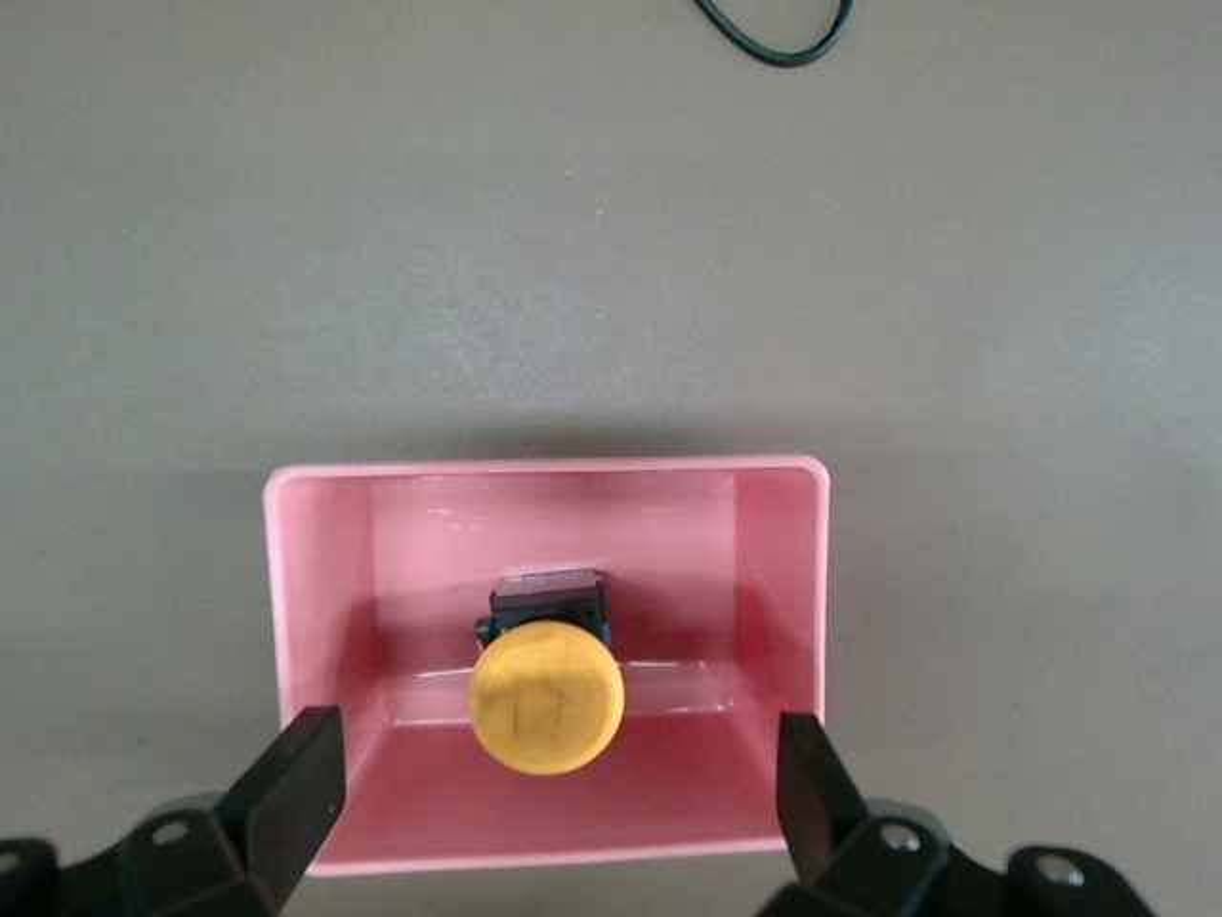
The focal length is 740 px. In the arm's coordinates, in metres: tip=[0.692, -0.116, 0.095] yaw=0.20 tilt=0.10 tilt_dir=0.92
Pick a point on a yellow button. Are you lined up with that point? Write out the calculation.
Yellow button: pixel (548, 694)
Spot straight below the gripper: (565, 698)
Error right in the image ~ -0.004 m
Error up in the image ~ 0.001 m
Image right, in the arm's axes = (cos(yaw), sin(yaw)) = (cos(0.20), sin(0.20)) = (0.980, 0.199)
Image up, in the arm's axes = (-sin(yaw), cos(yaw)) = (-0.199, 0.980)
Move = error right * image right + error up * image up = -0.004 * (0.980, 0.199) + 0.001 * (-0.199, 0.980) = (-0.004, 0.000) m
New position = tip + move = (0.692, -0.116) + (-0.004, 0.000) = (0.688, -0.116) m
Distance to move = sqrt((-0.004)**2 + 0.000**2) = 0.004 m
Lined up (within 0.02 m)? 0.004 < 0.02, so yes
